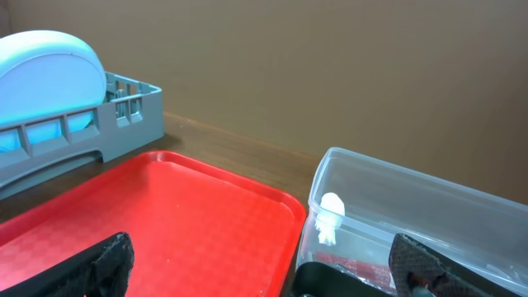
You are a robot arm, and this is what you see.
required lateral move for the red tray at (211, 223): Left
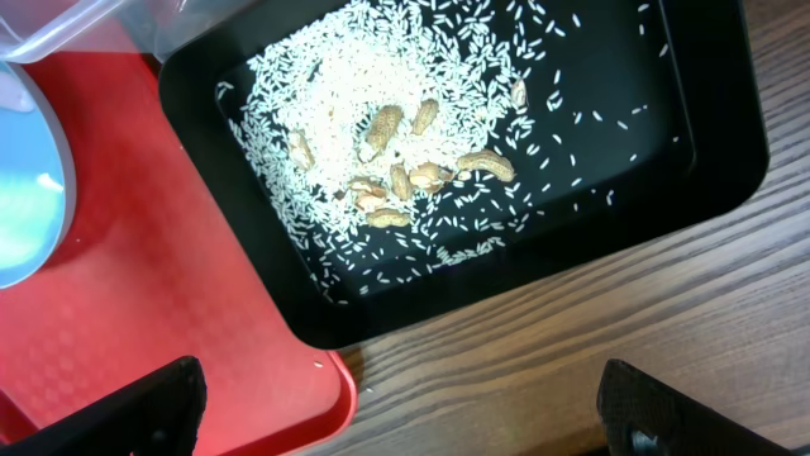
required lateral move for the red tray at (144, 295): Left
